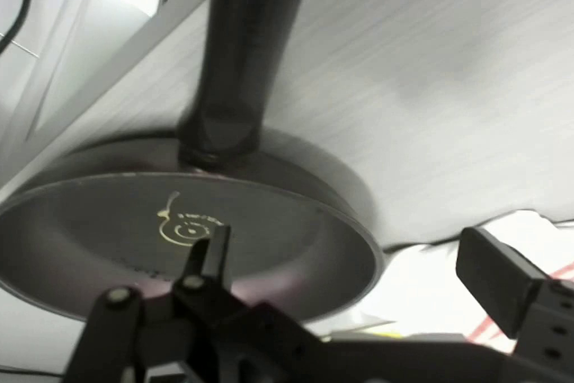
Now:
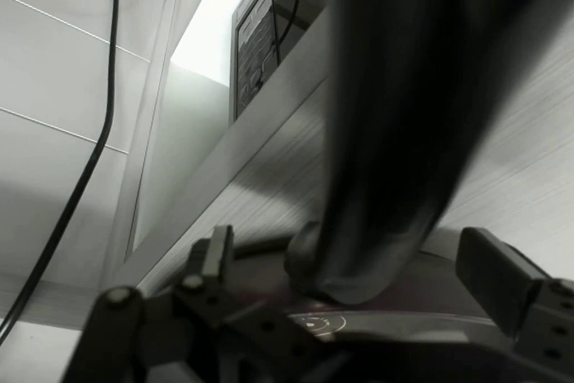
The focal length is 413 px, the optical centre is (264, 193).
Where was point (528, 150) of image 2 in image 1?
[382, 82]
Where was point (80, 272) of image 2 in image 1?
out of view
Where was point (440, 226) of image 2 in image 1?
[313, 144]
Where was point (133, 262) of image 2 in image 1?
[34, 139]
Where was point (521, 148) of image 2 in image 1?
[377, 79]
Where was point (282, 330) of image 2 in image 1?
on the gripper
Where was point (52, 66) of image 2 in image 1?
out of view
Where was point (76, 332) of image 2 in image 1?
out of view
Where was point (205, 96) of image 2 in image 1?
[131, 24]
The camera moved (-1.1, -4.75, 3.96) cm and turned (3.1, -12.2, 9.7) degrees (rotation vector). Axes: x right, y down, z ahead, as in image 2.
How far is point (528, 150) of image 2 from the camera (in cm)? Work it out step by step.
Match in image 1: (382, 82)
Lens distortion: small
Without the rotation = (382, 82) rotated by (-3.1, 12.2, -9.7) degrees = (461, 70)
Parallax in y = 70 - 150 = -80 px
Pixels from centre = 70 - 193 = -123 px
Depth = (focal length * move down - pixels from centre * move ahead) / parallax = (413 * (-4.75) - (-123) * 3.96) / (-80) = (-1961.75 - (-487.08)) / (-80) = -1474.67 / (-80) = 18.4 cm
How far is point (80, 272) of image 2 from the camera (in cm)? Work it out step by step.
Match in image 1: out of view, so can't triangulate
Estimated depth: about 41.4 cm
